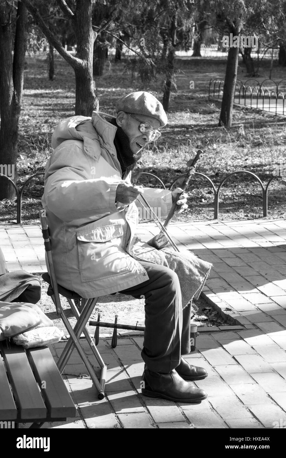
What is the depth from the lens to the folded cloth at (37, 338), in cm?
277.9
